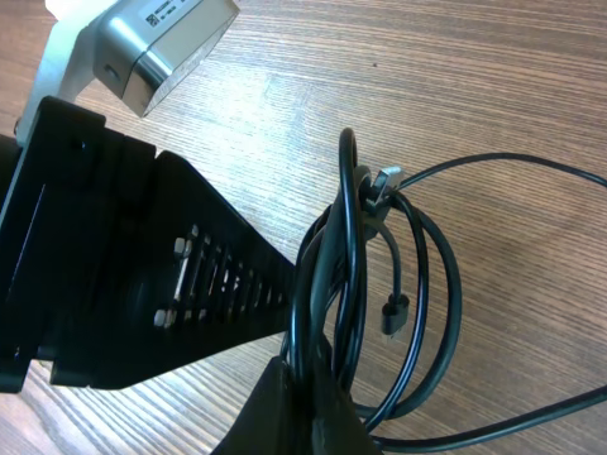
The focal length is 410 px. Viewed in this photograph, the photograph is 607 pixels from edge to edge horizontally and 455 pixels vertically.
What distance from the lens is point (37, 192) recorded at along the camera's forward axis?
0.087m

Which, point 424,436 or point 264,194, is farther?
point 264,194

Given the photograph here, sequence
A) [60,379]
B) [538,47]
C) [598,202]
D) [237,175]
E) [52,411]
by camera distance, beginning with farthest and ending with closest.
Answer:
[52,411] → [237,175] → [538,47] → [598,202] → [60,379]

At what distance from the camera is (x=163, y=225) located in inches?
4.46

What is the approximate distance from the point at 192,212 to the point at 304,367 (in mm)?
58

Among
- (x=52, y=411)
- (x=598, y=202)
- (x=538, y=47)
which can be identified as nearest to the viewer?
(x=598, y=202)

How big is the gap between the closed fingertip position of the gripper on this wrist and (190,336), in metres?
0.042

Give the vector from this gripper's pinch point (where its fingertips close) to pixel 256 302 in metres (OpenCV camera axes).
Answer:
(-0.016, -0.009, 0.048)

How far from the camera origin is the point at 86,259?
0.095 meters

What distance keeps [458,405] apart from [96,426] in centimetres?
28.6

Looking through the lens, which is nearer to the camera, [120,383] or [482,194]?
[120,383]

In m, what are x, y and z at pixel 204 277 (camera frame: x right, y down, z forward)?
(-0.030, 0.015, 0.125)

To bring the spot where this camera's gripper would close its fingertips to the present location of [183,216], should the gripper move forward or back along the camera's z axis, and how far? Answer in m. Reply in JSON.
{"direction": "forward", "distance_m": 0.023}

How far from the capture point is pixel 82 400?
34.5 cm

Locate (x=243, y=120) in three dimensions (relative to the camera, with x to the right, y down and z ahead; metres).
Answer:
(-0.048, -0.084, 0.323)

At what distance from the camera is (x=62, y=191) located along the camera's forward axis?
0.090m

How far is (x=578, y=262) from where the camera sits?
0.230m

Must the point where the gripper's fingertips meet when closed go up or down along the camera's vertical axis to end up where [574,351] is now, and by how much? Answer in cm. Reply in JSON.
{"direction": "down", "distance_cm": 3.4}

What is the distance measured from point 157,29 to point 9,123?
1.355ft

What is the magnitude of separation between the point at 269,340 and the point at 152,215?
0.655 feet

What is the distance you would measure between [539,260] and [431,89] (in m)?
0.128

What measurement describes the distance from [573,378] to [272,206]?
0.698ft

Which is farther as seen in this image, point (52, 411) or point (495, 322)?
point (52, 411)

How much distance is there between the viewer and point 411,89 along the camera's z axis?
279mm

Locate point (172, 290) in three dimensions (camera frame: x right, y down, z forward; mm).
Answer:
(-37, 18, 116)

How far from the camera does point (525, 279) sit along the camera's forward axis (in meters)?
0.239

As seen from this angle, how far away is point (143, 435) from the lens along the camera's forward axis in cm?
31.9
